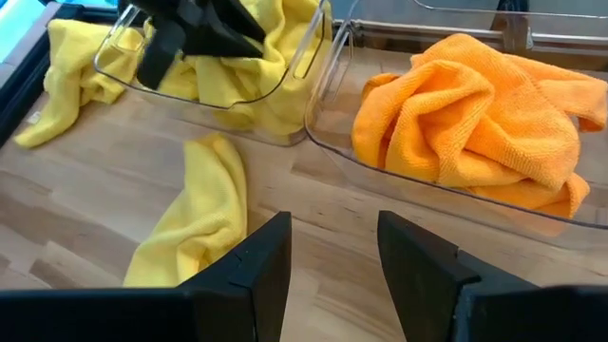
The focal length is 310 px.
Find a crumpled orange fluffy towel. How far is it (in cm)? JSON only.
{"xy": [475, 108], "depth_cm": 22.1}
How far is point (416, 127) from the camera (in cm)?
23.4
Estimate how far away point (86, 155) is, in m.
0.452
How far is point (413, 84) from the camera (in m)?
0.240
